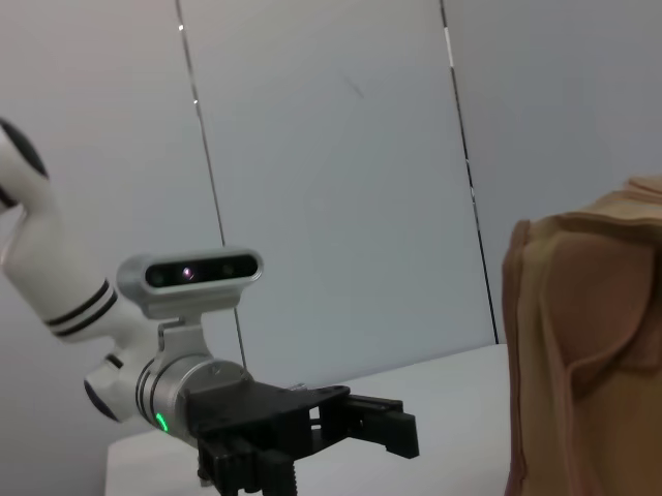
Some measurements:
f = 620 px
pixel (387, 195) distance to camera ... 93.4 cm
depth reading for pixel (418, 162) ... 95.1 cm
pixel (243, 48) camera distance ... 87.5 cm
